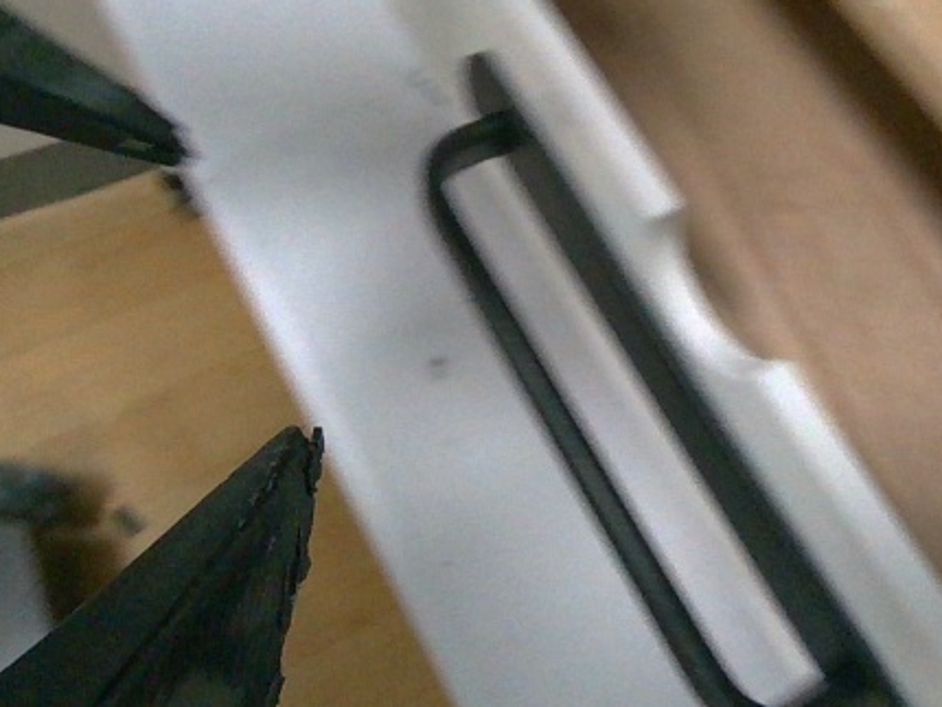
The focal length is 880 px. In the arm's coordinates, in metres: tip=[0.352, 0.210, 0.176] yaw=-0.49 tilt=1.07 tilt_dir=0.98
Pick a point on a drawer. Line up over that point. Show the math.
Drawer: at (862, 314)
Spot straight below the gripper: (448, 651)
Gap right in the image: about 0.110 m
Gap up in the image: about 0.087 m
Image right, in the arm's axes = (cos(yaw), sin(yaw)) = (cos(-0.49), sin(-0.49)) = (0.882, -0.471)
Image up, in the arm's axes = (-sin(yaw), cos(yaw)) = (0.471, 0.882)
Move = gap right * image right + gap up * image up = 0.110 * (0.882, -0.471) + 0.087 * (0.471, 0.882) = (0.138, 0.025) m
Target = tip + move = (0.352, 0.210) + (0.138, 0.025) = (0.490, 0.235) m
Length of the move = sqrt(0.138^2 + 0.025^2) = 0.140 m
Lined up to begin with (within 0.02 m)? 0.140 >= 0.02, so no
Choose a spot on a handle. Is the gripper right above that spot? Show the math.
Handle: at (853, 686)
Spot straight below the gripper: (448, 651)
Gap right in the image: about 0.073 m
Gap up in the image: about -0.019 m
Image right, in the arm's axes = (cos(yaw), sin(yaw)) = (cos(-0.49), sin(-0.49)) = (0.882, -0.471)
Image up, in the arm's axes = (-sin(yaw), cos(yaw)) = (0.471, 0.882)
Move = gap right * image right + gap up * image up = 0.073 * (0.882, -0.471) + (-0.019) * (0.471, 0.882) = (0.055, -0.051) m
Target = tip + move = (0.352, 0.210) + (0.055, -0.051) = (0.407, 0.159) m
Length of the move = sqrt(0.055^2 + (-0.051)^2) = 0.075 m
Lined up (within 0.02 m)? 0.075 >= 0.02, so no
